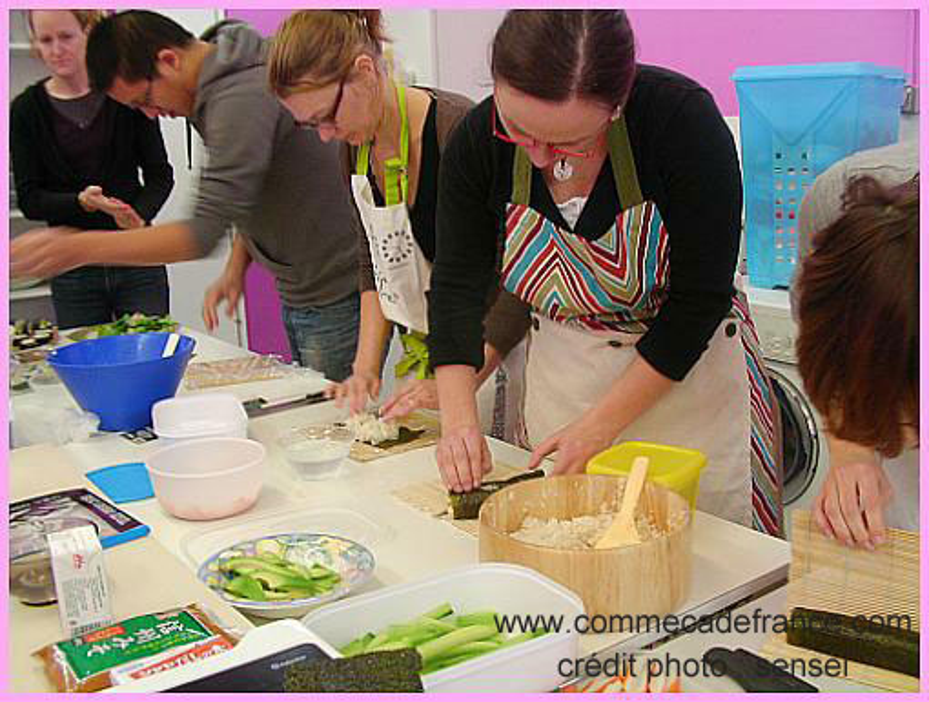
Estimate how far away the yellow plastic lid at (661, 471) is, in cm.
135.2
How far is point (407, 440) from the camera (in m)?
1.780
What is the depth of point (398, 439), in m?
1.793
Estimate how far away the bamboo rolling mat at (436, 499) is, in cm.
151.6
